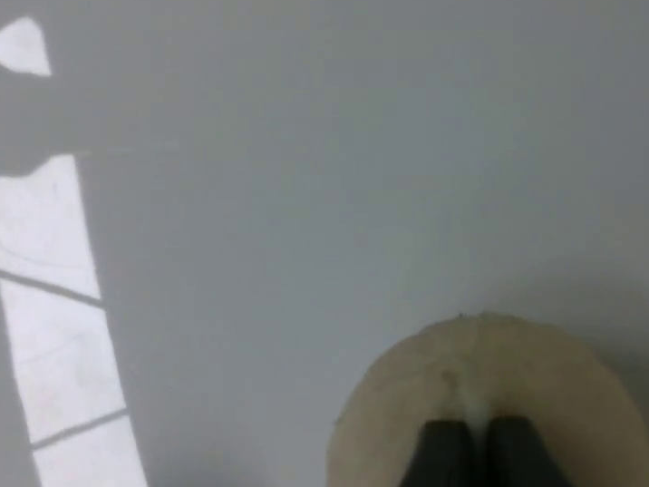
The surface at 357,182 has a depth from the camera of 0.174 m.
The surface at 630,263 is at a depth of 0.152 m.
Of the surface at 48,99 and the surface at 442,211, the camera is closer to the surface at 442,211.
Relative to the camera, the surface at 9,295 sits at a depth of 0.195 m.
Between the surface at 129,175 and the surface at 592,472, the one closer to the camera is the surface at 592,472.
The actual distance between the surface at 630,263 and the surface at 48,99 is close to 0.137 m.
